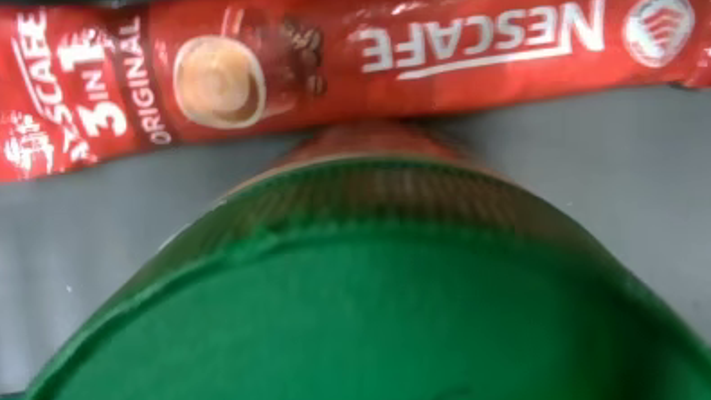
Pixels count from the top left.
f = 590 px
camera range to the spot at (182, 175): 12.4 cm
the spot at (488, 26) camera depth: 10.3 cm
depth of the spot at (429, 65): 10.6 cm
